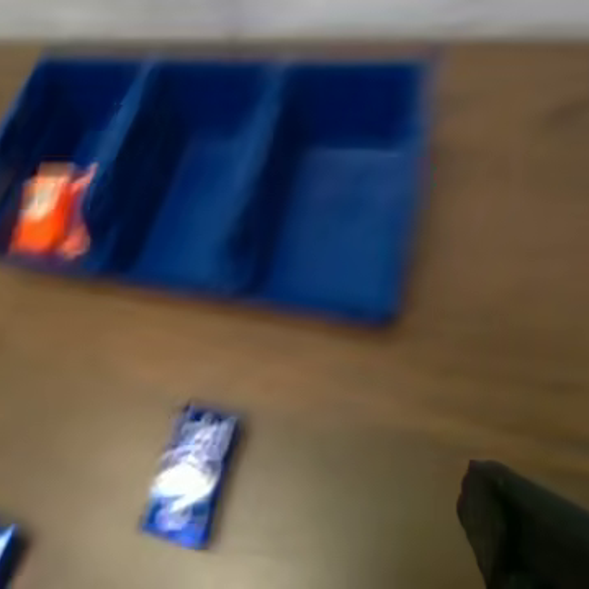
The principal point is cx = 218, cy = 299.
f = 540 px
Write the position of the blue packet relative to the camera as x, y, z, in millimeters, using the axes x right, y up, z backward.

(-14, -101, -306)

Compute the position of the orange candies relative to the camera in millimeters. Axis convention: x right, y up, z backward.

(-128, 64, -411)

